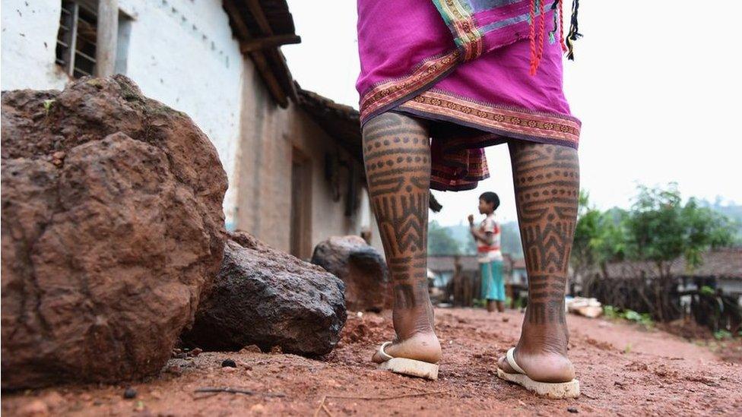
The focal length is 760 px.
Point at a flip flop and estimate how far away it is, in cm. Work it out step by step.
Position in the image: (537, 385)
Opposite edges: (497, 367), (578, 396)
Size in pixels = sqrt((578 - 497)^2 + (396 - 367)^2) = 86 px
Physical size: about 13.0 cm
Depth = focal length * physical size / size in pixels = 760 * 13.0 / 86 = 114.9 cm
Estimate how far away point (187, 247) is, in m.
1.043
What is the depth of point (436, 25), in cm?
124.0
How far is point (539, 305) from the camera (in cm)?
119.2
